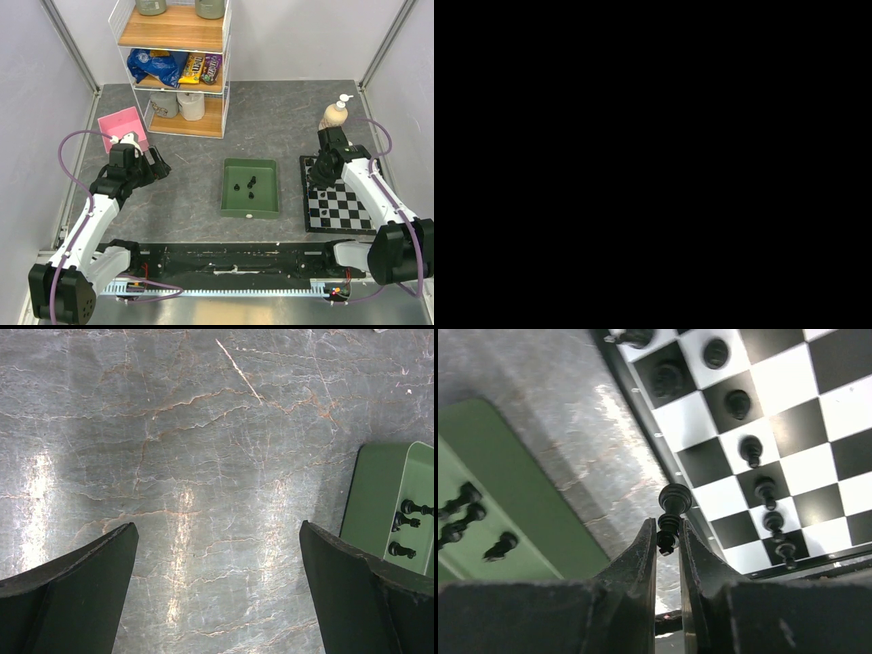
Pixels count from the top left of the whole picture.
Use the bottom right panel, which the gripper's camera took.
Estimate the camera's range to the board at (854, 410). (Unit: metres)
0.17 m
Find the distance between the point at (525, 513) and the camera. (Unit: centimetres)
21 cm
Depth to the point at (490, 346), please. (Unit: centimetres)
20 cm
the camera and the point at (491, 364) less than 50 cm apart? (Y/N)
Y
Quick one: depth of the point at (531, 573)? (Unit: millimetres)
316 mm
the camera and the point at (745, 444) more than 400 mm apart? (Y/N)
N
